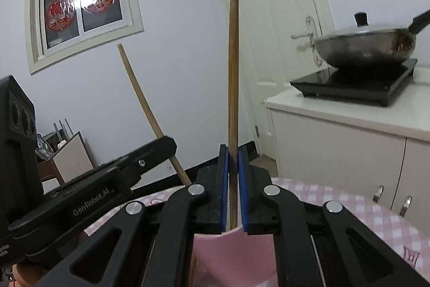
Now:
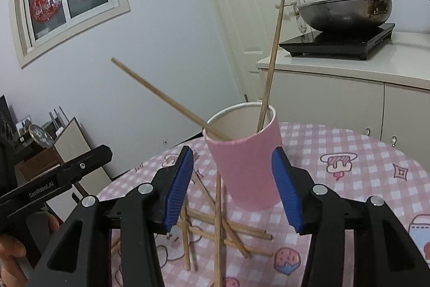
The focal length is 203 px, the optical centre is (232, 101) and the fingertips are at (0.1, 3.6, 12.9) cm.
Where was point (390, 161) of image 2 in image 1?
[401, 243]
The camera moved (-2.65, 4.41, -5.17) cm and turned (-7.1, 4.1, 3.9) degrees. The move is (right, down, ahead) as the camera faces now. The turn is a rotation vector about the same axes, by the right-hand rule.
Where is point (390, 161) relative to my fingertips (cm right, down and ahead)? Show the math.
Match in image 1: (401, 243)
Lens distortion: too large to triangulate
Depth ≈ 19.8 cm
Right of the camera ≈ 20.9 cm
Down from the camera ≈ 8.0 cm
From the fingertips = (right, down, depth) - fingertips = (20.9, 8.0, 19.8) - (0.1, 3.6, 12.9) = (20.8, 4.4, 6.9) cm
Between the fingers? no
